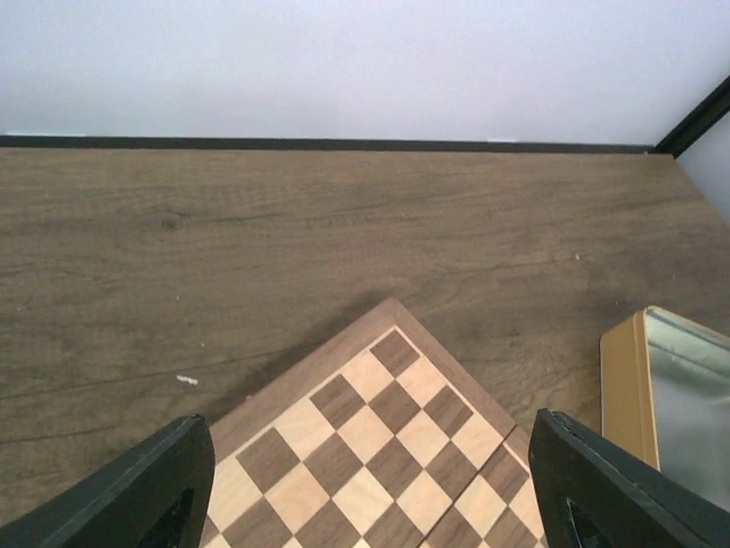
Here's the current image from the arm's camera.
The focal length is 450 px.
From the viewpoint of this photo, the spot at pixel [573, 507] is 7.8 cm away.
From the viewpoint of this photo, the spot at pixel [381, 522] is 28.6 cm away.
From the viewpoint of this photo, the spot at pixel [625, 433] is 36.7 cm away.
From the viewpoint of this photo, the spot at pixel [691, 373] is 46.1 cm away.
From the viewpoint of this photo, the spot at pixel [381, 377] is 34.0 cm away.
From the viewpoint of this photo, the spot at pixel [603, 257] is 52.3 cm away.
